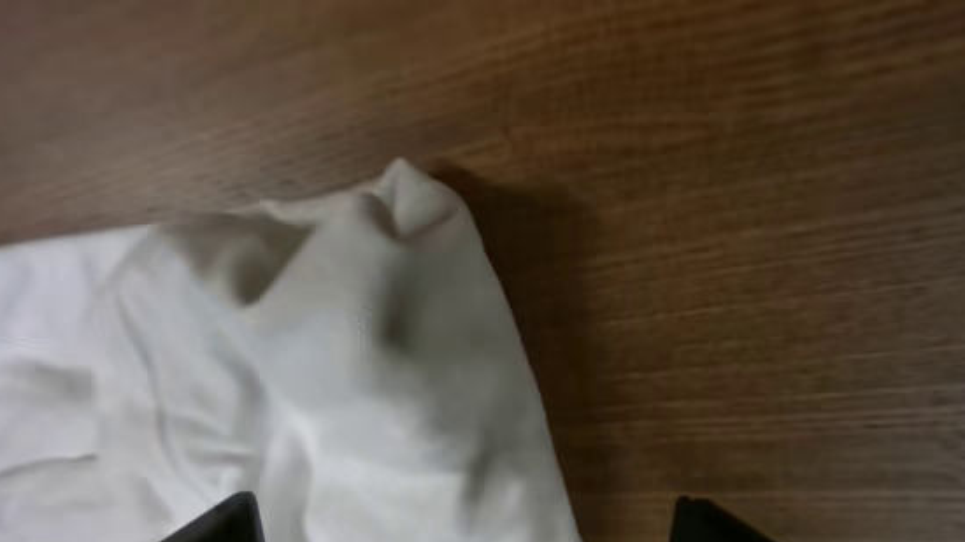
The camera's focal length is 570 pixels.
<question>How far forward must the end effector still travel before its fingertips come level with the white cloth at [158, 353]? [mm]</question>
<answer>77</answer>
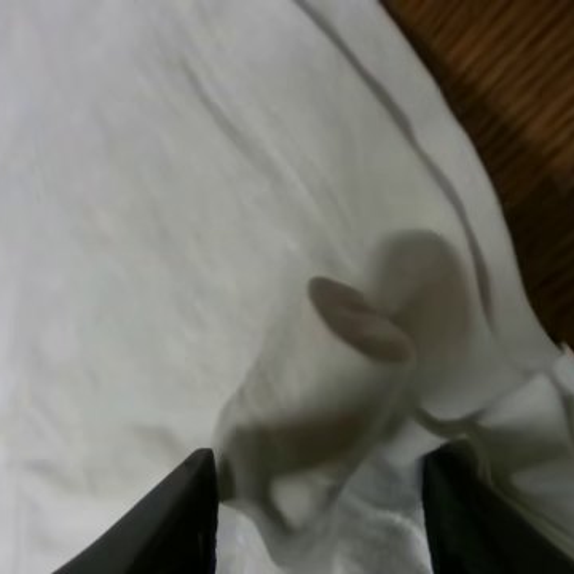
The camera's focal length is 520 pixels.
<question>How far forward must the end effector still travel before its fingertips come level with the white fabric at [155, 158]? [mm]</question>
<answer>61</answer>
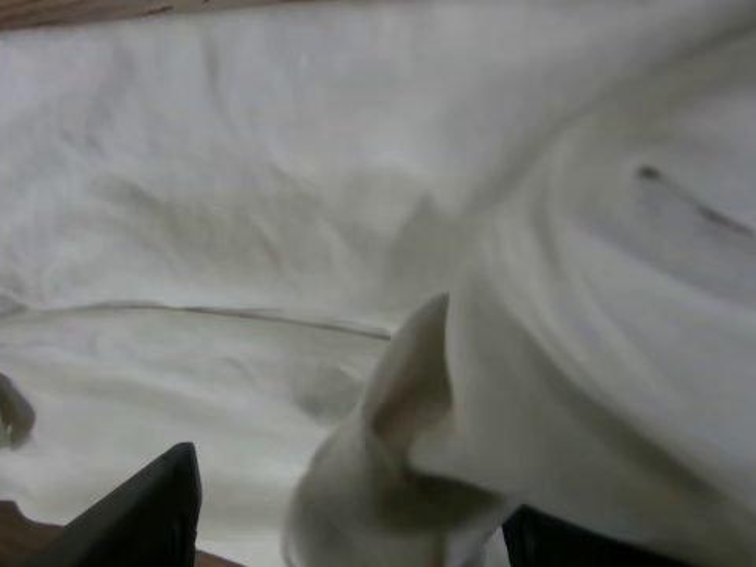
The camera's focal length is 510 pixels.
<question>How far forward must the end effector still travel before its fingertips come level with the cloth at [700, 210]? [mm]</question>
<answer>10</answer>
